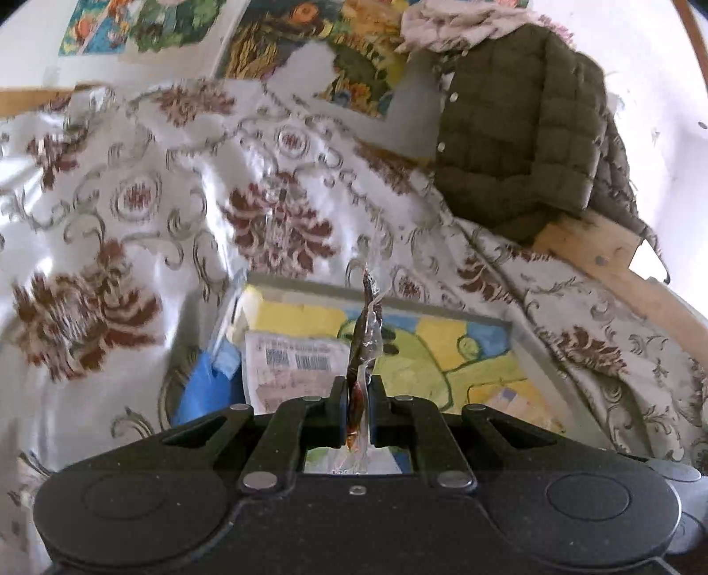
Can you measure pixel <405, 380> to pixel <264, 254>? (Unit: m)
0.22 m.
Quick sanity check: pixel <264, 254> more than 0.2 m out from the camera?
Yes.
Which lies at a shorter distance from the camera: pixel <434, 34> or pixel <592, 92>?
Pixel <592, 92>.
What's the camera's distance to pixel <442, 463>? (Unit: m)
0.06 m.
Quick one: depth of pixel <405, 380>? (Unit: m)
0.31 m.
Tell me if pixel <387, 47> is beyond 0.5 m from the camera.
Yes.
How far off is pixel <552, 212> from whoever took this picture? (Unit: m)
0.62 m.
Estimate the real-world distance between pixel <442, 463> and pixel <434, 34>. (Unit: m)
1.01 m.
